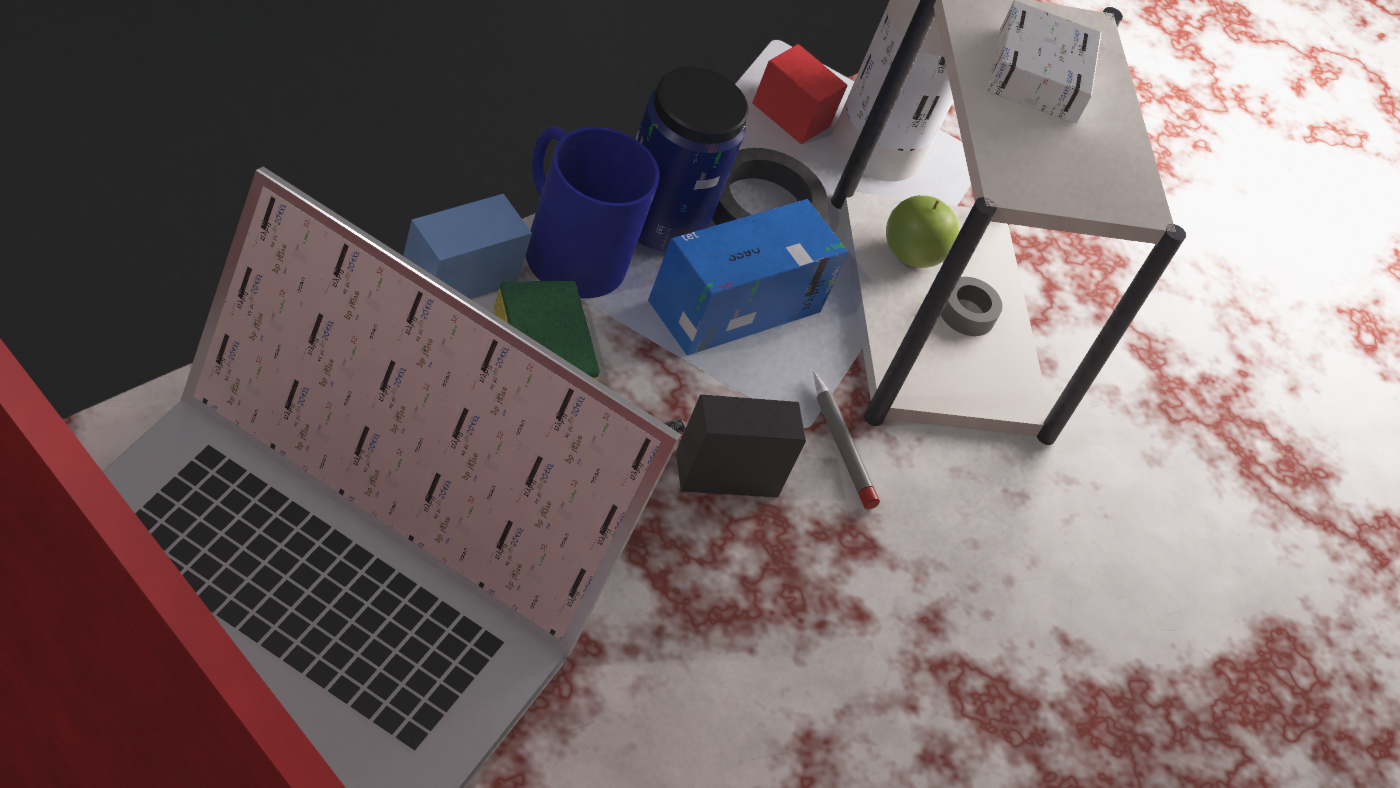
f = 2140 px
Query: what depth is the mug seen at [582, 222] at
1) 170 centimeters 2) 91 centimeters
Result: 1
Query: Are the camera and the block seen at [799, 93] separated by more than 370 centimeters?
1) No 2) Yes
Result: 1
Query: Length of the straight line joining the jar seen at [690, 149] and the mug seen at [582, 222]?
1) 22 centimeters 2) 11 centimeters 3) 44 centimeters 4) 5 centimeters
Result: 2
